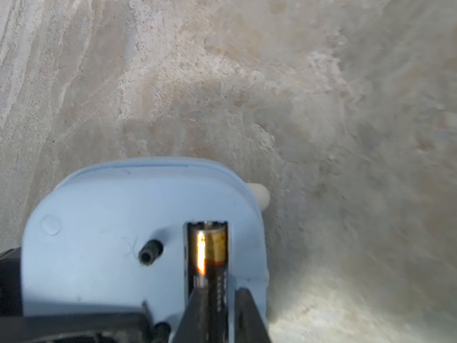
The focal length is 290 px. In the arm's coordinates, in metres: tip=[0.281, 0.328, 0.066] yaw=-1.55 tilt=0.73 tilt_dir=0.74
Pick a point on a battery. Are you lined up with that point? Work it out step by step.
Battery: at (216, 284)
Where the gripper would land, going straight down: (258, 279)
Offset right in the picture ≈ -0.010 m
Offset up in the picture ≈ 0.001 m
Picture right, in the arm's axes = (cos(yaw), sin(yaw)) = (cos(-1.55), sin(-1.55)) = (0.021, -1.000)
Picture up, in the arm's axes = (-sin(yaw), cos(yaw)) = (1.000, 0.021)
Move = offset right × picture right + offset up × picture up = -0.010 × (0.021, -1.000) + 0.001 × (1.000, 0.021) = (0.001, 0.010) m
Target = tip + move = (0.281, 0.328) + (0.001, 0.010) = (0.282, 0.338) m
Length of the move = √(0.001² + 0.010²) = 0.010 m
Lined up (within 0.02 m)? 0.010 < 0.02, so yes
